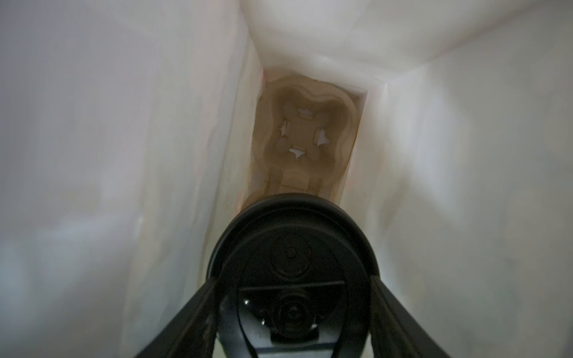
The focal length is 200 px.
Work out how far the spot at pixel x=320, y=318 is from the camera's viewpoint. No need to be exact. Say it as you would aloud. nine centimetres
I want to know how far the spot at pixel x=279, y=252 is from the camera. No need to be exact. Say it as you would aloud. nine centimetres
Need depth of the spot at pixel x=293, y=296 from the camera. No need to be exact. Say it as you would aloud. eight centimetres
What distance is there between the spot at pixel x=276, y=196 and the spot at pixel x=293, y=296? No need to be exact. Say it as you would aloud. four centimetres
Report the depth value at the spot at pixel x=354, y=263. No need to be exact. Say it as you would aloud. nine centimetres
